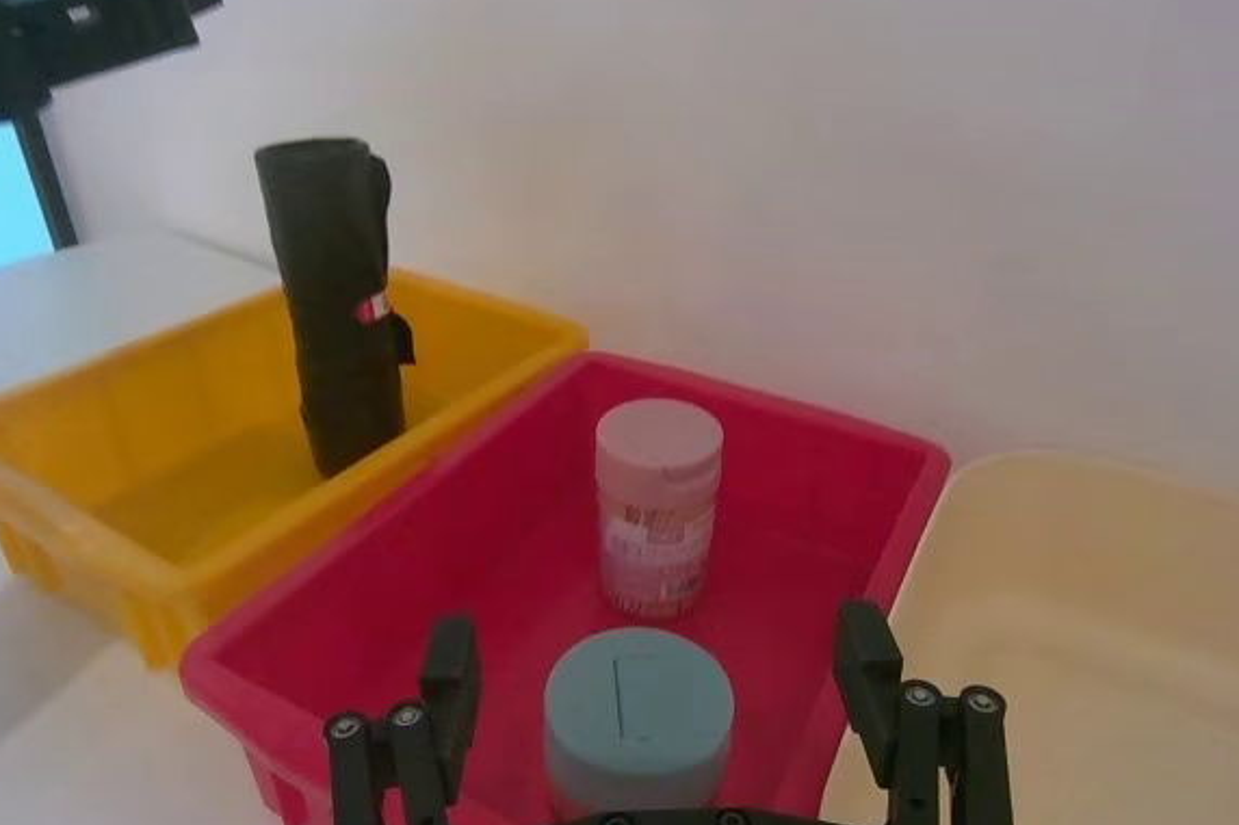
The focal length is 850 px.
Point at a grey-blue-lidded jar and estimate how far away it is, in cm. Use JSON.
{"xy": [640, 700], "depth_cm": 22.0}
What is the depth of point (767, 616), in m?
0.361
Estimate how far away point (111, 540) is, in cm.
28.8
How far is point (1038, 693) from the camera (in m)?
0.332
